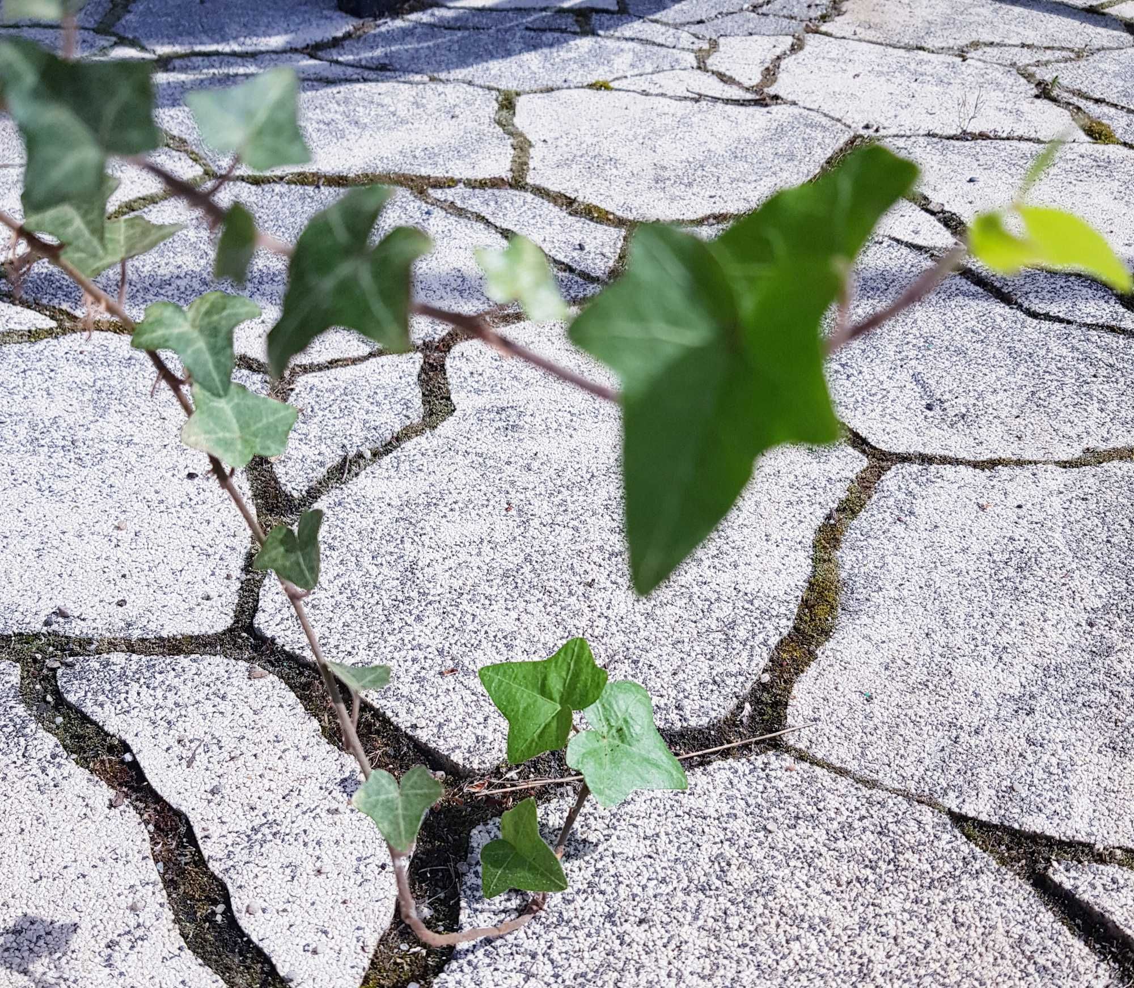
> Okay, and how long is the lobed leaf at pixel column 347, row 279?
around 0.038 m
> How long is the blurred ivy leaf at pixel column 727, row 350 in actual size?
around 0.076 m
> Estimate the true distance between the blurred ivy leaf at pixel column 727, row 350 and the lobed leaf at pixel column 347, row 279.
around 0.077 m
